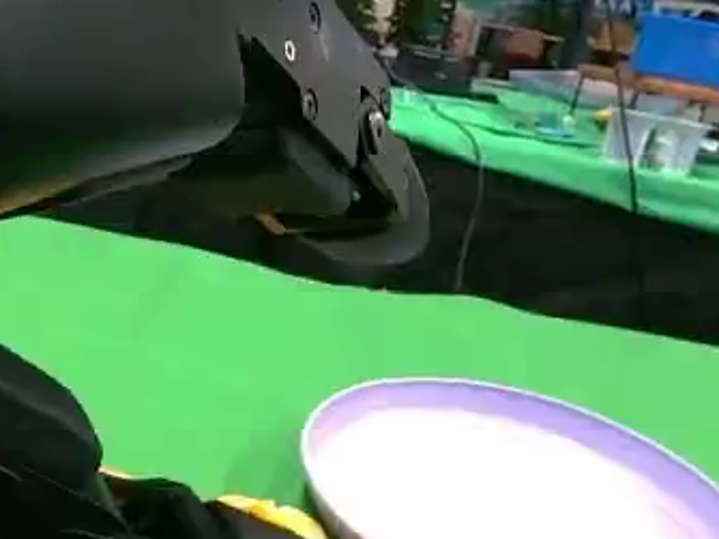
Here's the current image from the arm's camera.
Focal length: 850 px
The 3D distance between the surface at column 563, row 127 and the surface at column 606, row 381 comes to 707mm.
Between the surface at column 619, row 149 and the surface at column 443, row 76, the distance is 505mm.
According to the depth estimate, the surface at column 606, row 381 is 580mm from the camera.
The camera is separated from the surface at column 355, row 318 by 595mm.
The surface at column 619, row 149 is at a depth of 1066mm.
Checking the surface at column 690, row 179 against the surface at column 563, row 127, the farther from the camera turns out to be the surface at column 563, row 127.
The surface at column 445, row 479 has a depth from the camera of 398mm.
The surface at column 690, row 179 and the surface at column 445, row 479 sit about 766mm from each other.
